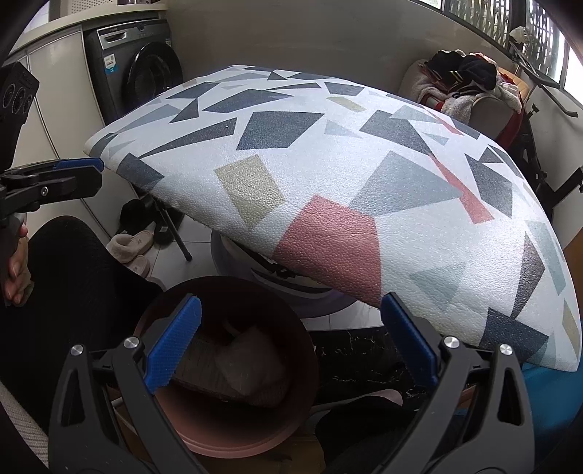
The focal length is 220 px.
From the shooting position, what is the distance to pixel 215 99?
1.211ft

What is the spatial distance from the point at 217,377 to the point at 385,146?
0.44m

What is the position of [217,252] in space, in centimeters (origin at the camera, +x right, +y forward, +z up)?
(-18.3, 53.2, -4.7)

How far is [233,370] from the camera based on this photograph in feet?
1.02

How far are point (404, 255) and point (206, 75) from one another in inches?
28.67

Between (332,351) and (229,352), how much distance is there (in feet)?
1.08

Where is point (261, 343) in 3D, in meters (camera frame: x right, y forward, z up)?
(-0.053, 0.352, -0.189)

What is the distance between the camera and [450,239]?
0.17 metres

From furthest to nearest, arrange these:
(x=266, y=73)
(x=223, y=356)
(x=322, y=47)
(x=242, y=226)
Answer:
1. (x=322, y=47)
2. (x=266, y=73)
3. (x=223, y=356)
4. (x=242, y=226)

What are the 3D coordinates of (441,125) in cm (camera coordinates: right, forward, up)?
(32.5, 36.3, 23.5)

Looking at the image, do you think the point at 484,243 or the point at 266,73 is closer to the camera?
the point at 484,243

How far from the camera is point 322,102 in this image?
0.36 meters

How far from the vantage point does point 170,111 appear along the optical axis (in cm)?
34.6

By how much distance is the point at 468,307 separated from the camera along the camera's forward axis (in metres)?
0.13

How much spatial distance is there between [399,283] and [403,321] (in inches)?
2.60

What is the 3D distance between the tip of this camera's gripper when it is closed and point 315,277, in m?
0.03

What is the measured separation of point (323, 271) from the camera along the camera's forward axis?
156mm

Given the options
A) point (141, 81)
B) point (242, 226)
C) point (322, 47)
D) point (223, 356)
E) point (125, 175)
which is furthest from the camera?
point (322, 47)

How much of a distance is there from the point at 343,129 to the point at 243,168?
15.9cm

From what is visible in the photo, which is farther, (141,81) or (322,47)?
(322,47)

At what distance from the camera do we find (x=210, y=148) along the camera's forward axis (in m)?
0.24

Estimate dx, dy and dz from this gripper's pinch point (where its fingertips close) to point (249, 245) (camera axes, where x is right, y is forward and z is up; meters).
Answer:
(-0.035, 0.046, 0.027)

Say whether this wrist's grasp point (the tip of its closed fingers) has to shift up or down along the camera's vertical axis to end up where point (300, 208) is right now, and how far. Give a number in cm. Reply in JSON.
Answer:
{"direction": "up", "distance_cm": 5.8}

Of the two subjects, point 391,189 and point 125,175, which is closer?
point 391,189

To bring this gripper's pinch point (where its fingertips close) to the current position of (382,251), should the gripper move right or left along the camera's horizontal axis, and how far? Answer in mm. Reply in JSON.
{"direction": "right", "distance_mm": 66}

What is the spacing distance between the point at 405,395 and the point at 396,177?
1.968ft

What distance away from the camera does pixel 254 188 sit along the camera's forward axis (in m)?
0.20
